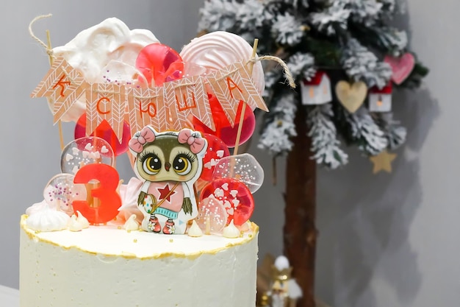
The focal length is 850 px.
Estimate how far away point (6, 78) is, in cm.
94.7
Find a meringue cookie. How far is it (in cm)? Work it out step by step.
Pixel: (103, 56)
Endpoints: (49, 104), (139, 29)
Span in the image = sqrt((139 - 49)^2 + (104 - 29)^2) = 117 px
Actual span ≈ 9.8 cm
Distance from the camera = focal length * actual span / span in the image = 850 * 9.8 / 117 = 71.2 cm
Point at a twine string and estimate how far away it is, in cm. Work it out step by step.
Pixel: (280, 62)
Endpoints: (260, 56), (295, 81)
Span in the image = sqrt((295 - 260)^2 + (81 - 56)^2) = 43 px
Actual span ≈ 3.2 cm
Distance from the camera = focal length * actual span / span in the image = 850 * 3.2 / 43 = 63.3 cm
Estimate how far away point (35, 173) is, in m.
0.990
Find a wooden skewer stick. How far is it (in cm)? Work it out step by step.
Pixel: (51, 64)
Endpoints: (46, 30), (61, 149)
Span in the image = sqrt((61 - 46)^2 + (149 - 30)^2) = 120 px
Actual span ≈ 9.7 cm
Distance from the camera = focal length * actual span / span in the image = 850 * 9.7 / 120 = 68.7 cm
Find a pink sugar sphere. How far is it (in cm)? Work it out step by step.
Pixel: (225, 124)
Endpoints: (193, 118), (255, 128)
Span in the image = sqrt((255 - 193)^2 + (128 - 118)^2) = 63 px
Actual span ≈ 5.2 cm
Distance from the camera = focal length * actual span / span in the image = 850 * 5.2 / 63 = 70.2 cm
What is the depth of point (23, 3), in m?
0.949
